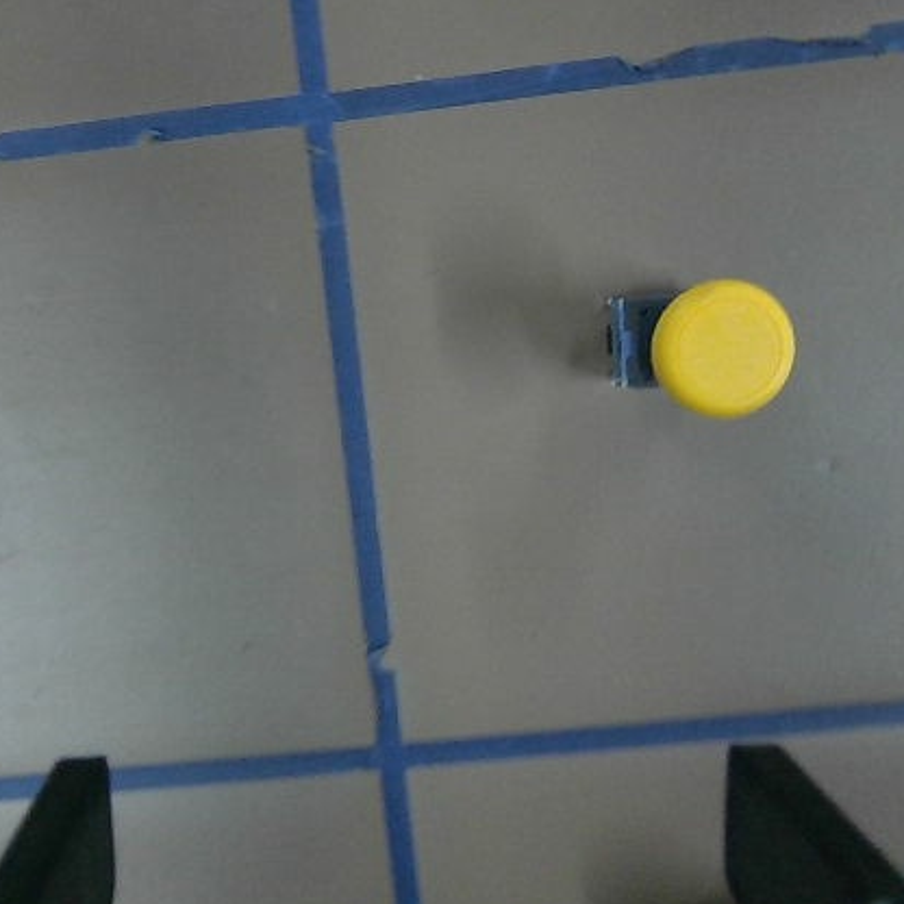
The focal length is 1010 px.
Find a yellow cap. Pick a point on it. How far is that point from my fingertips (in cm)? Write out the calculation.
Where the fingertips would meet: at (411, 774), depth ~ 16.0 cm
Yellow cap: at (726, 335), depth ~ 28.2 cm
Ahead = object depth - fingertip depth = 28.2 - 16.0 = 12.2 cm
Right of the fingertips ~ 9.7 cm
Down from the fingertips ~ -7.9 cm
Total distance = sqrt(ahead**2 + right**2 + down**2) = sqrt(12.2**2 + 9.7**2 + (-7.9)**2) = 17.5 cm
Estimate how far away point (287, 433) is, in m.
0.368
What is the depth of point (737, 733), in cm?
37.3
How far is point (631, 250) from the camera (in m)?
0.351
